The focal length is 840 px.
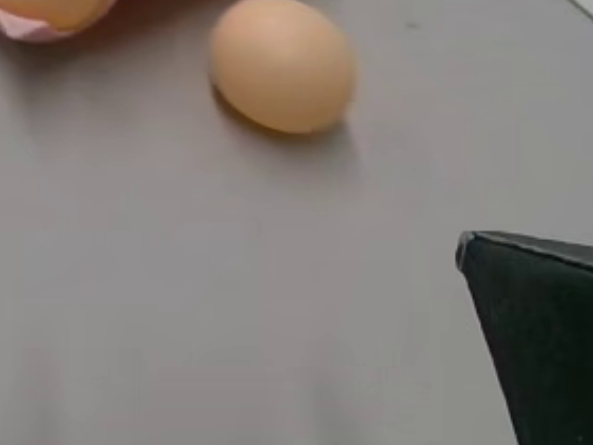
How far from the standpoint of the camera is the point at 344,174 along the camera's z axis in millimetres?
268

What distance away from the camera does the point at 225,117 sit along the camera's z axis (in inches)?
10.49

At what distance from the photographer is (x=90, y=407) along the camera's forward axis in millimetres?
203

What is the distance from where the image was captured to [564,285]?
87 mm

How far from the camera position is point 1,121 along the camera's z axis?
0.784ft

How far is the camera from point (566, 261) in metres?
0.087
